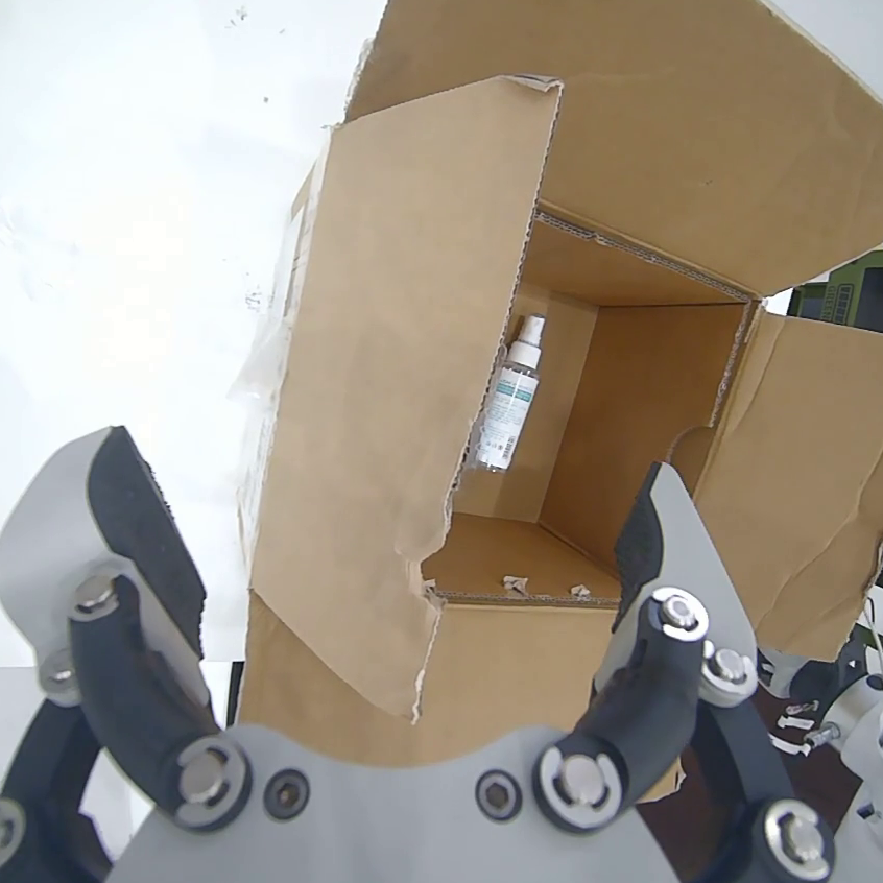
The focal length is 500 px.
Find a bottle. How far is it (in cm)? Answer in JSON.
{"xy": [516, 382], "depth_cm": 42.7}
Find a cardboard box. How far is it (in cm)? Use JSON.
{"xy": [586, 129], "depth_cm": 22.2}
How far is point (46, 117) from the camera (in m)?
0.307
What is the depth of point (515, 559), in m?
0.392
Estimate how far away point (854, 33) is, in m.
1.290
